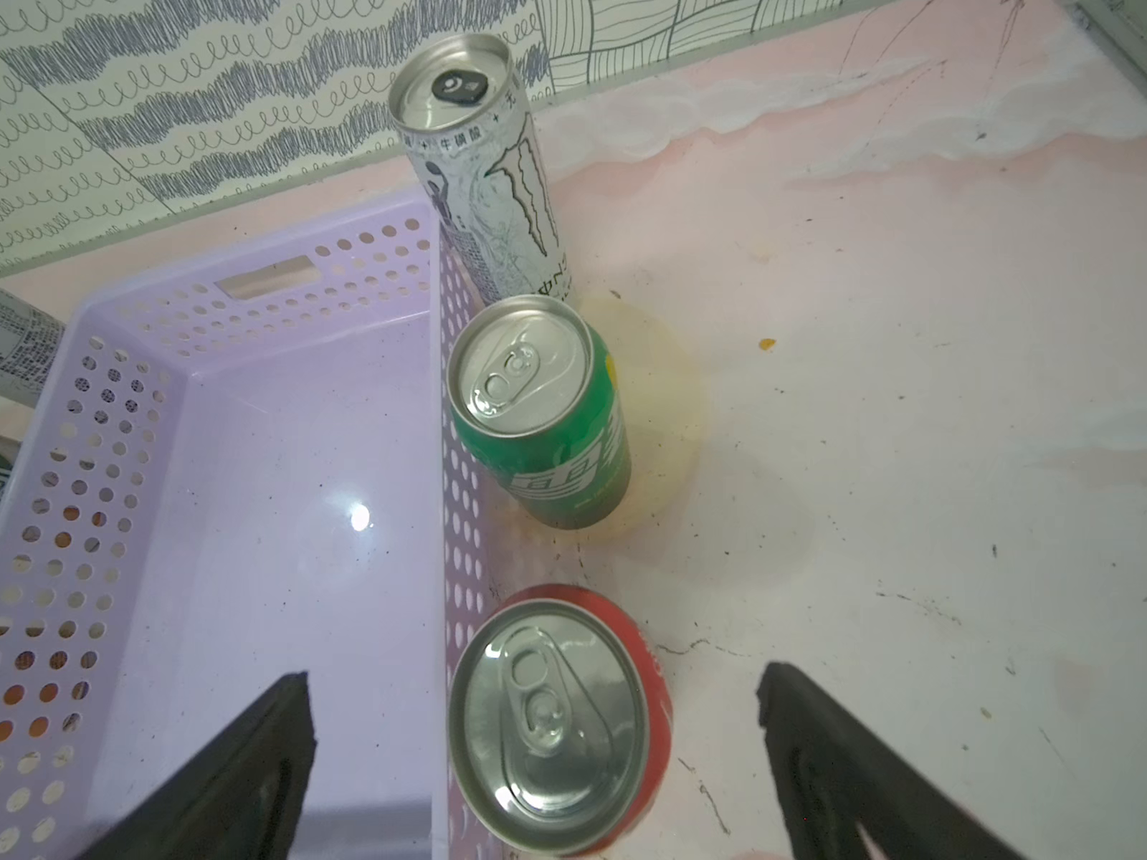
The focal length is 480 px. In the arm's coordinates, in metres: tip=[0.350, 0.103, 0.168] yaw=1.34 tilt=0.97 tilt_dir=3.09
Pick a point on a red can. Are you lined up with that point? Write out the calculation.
Red can: at (550, 722)
Spot straight below the gripper: (569, 696)
Error right in the picture ≈ -0.005 m
Error up in the picture ≈ -0.006 m
Picture right, in the arm's axes = (cos(yaw), sin(yaw)) = (cos(1.34), sin(1.34)) = (0.229, 0.973)
Picture up, in the arm's axes = (-sin(yaw), cos(yaw)) = (-0.973, 0.229)
Move = error right · picture right + error up · picture up = -0.005 · (0.229, 0.973) + (-0.006) · (-0.973, 0.229) = (0.005, -0.006) m
New position = tip + move = (0.350, 0.103) + (0.005, -0.006) = (0.355, 0.097) m
Length of the move = √(0.005² + (-0.006)²) = 0.008 m
Lined up (within 0.02 m)? 0.008 < 0.02, so yes
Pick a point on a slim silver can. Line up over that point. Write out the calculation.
Slim silver can: at (482, 170)
Spot straight below the gripper: (569, 696)
Error right in the picture ≈ -0.028 m
Error up in the picture ≈ 0.179 m
Picture right, in the arm's axes = (cos(yaw), sin(yaw)) = (cos(1.34), sin(1.34)) = (0.229, 0.973)
Picture up, in the arm's axes = (-sin(yaw), cos(yaw)) = (-0.973, 0.229)
Move = error right · picture right + error up · picture up = -0.028 · (0.229, 0.973) + 0.179 · (-0.973, 0.229) = (-0.181, 0.014) m
New position = tip + move = (0.350, 0.103) + (-0.181, 0.014) = (0.169, 0.117) m
Length of the move = √((-0.181)² + 0.014²) = 0.182 m
Lined up to begin with (within 0.02 m)? 0.182 ≥ 0.02, so no
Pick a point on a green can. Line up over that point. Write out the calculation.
Green can: at (537, 411)
Spot straight below the gripper: (569, 696)
Error right in the picture ≈ -0.008 m
Error up in the picture ≈ 0.079 m
Picture right, in the arm's axes = (cos(yaw), sin(yaw)) = (cos(1.34), sin(1.34)) = (0.229, 0.973)
Picture up, in the arm's axes = (-sin(yaw), cos(yaw)) = (-0.973, 0.229)
Move = error right · picture right + error up · picture up = -0.008 · (0.229, 0.973) + 0.079 · (-0.973, 0.229) = (-0.079, 0.010) m
New position = tip + move = (0.350, 0.103) + (-0.079, 0.010) = (0.271, 0.113) m
Length of the move = √((-0.079)² + 0.010²) = 0.080 m
Lined up to begin with (within 0.02 m)? 0.080 ≥ 0.02, so no
